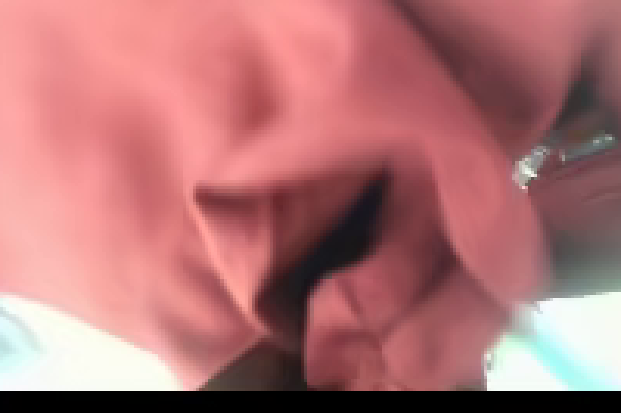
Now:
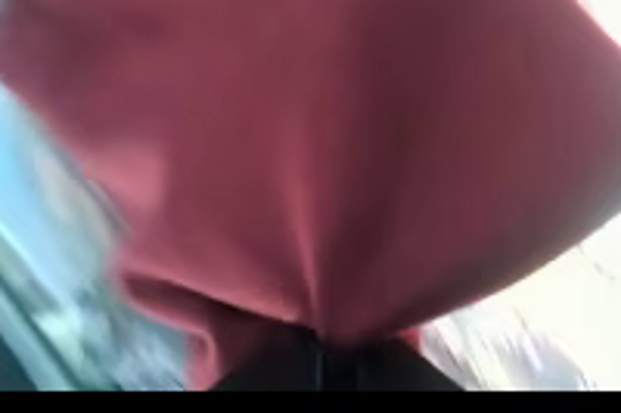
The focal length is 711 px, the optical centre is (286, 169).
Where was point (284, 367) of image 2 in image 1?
on the gripper
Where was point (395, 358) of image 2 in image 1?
on the gripper
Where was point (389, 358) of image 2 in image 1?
on the gripper
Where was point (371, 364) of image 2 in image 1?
on the gripper
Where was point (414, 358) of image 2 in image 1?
on the gripper
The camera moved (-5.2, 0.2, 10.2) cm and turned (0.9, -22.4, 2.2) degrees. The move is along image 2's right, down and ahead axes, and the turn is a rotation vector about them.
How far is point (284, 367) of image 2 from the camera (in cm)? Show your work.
Match in image 1: it moves with the camera, so can't triangulate
Estimated depth ≈ 12.2 cm
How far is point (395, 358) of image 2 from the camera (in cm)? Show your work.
Match in image 1: it moves with the camera, so can't triangulate
Estimated depth ≈ 12.7 cm
